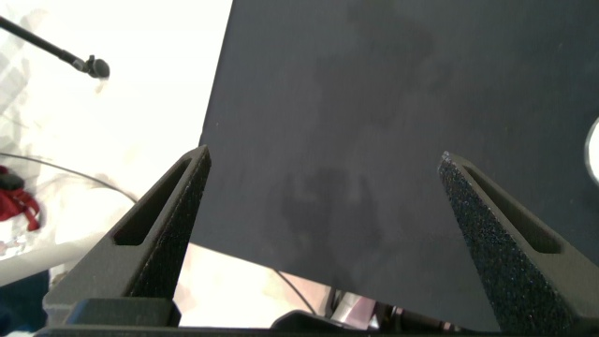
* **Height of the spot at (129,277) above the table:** 37 centimetres
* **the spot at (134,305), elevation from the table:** 38 centimetres
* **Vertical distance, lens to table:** 44 centimetres
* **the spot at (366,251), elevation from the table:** 0 centimetres
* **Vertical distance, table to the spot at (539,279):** 36 centimetres
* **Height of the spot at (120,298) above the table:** 38 centimetres
